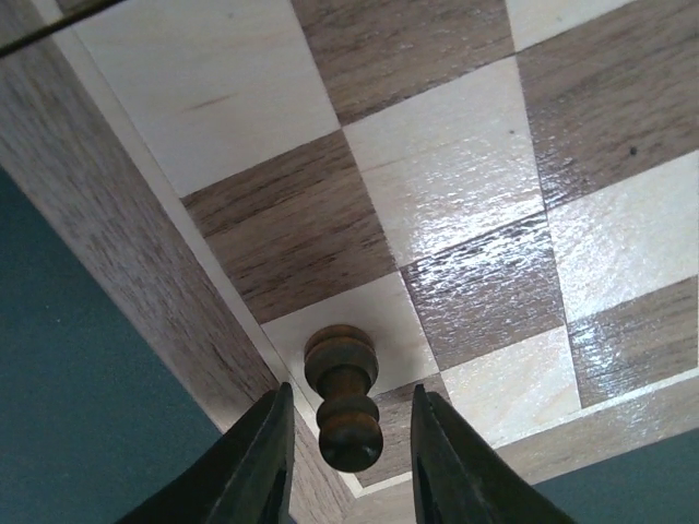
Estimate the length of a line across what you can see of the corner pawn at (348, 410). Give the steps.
Physical span ~ 2.8 cm
Edges: (332, 326), (361, 470)
Span in the image = sqrt((361 - 332)**2 + (470 - 326)**2) = 147 px
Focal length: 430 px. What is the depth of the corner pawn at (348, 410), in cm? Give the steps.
Depth = focal length * physical span / span in the image = 430 * 2.8 / 147 = 8.2 cm
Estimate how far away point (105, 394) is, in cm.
12.3
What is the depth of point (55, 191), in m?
0.071
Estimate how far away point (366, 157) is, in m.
0.074
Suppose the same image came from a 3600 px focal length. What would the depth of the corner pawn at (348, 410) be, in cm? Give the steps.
Depth = focal length * physical span / span in the image = 3600 * 2.8 / 147 = 68.6 cm
